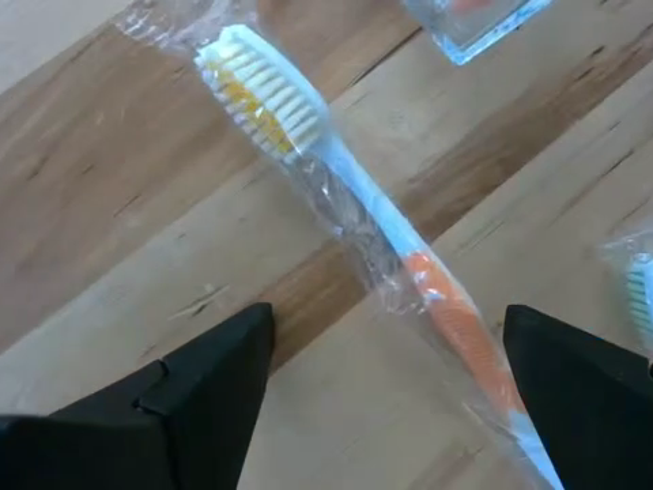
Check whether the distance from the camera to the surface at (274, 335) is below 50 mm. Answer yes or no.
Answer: no
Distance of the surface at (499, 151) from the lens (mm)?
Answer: around 103 mm
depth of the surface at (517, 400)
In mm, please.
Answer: around 109 mm
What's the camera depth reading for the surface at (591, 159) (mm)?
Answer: around 107 mm
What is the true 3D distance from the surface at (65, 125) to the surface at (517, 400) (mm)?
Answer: around 120 mm
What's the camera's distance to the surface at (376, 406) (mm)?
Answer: around 105 mm
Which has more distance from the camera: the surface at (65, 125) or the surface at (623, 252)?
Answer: the surface at (623, 252)
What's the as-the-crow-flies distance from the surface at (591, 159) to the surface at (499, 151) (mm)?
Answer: around 25 mm
